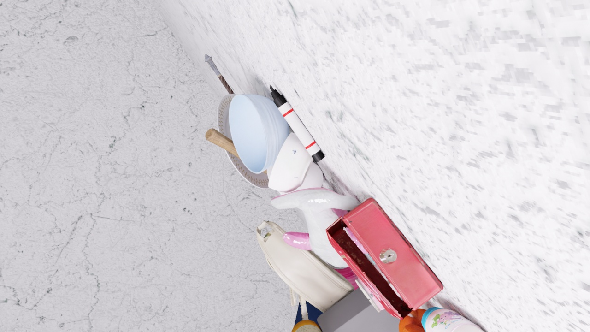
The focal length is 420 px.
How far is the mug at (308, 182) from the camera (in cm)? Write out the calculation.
Edges: (279, 194), (318, 165)
Actual span parallel to the image plane ≈ 9.7 cm
Apparent span = sqrt((318 - 279)^2 + (194 - 165)^2) = 49 px
Distance = focal length * actual span / apparent span = 420 * 9.7 / 49 = 83.1 cm
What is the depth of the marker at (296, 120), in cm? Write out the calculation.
Edges: (270, 86), (320, 160)
Actual span parallel to the image plane ≈ 14.6 cm
Apparent span = sqrt((320 - 270)^2 + (160 - 86)^2) = 89 px
Distance = focal length * actual span / apparent span = 420 * 14.6 / 89 = 68.9 cm
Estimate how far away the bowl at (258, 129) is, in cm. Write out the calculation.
Edges: (257, 94), (257, 173)
Actual span parallel to the image plane ≈ 14.9 cm
Apparent span = 173 - 94 = 79 px
Distance = focal length * actual span / apparent span = 420 * 14.9 / 79 = 79.2 cm
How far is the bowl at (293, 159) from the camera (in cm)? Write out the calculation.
Edges: (295, 135), (269, 187)
Actual span parallel to the image plane ≈ 10.3 cm
Apparent span = sqrt((295 - 269)^2 + (187 - 135)^2) = 58 px
Distance = focal length * actual span / apparent span = 420 * 10.3 / 58 = 74.6 cm
